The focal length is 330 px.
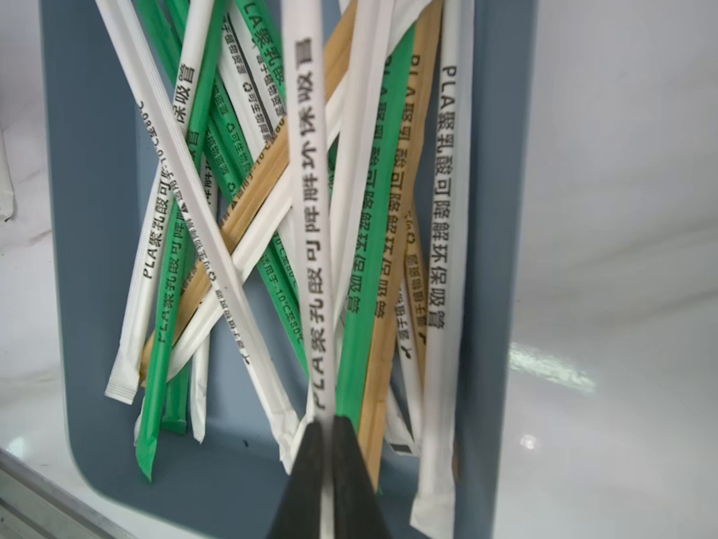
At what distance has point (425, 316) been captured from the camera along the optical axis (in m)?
0.13

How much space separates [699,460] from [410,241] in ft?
0.42

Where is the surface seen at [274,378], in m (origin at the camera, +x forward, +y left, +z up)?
(0.138, 0.037, -0.044)

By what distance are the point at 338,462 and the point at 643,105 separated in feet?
0.49

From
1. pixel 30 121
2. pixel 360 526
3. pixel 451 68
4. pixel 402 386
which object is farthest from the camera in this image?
pixel 30 121

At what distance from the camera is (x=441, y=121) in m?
0.12

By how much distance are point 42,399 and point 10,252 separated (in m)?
0.10

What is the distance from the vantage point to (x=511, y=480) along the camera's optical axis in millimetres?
146

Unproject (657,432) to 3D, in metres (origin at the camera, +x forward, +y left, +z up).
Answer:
(0.134, -0.110, -0.056)

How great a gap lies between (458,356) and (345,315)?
0.143 ft

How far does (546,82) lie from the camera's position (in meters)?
0.13

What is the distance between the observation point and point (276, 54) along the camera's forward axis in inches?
5.02

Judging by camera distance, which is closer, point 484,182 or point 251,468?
point 484,182

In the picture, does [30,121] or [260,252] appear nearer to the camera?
[260,252]

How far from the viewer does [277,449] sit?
16.4 centimetres

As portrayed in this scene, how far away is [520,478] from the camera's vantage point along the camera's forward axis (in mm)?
146

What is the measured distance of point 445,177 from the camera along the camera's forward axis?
122 mm
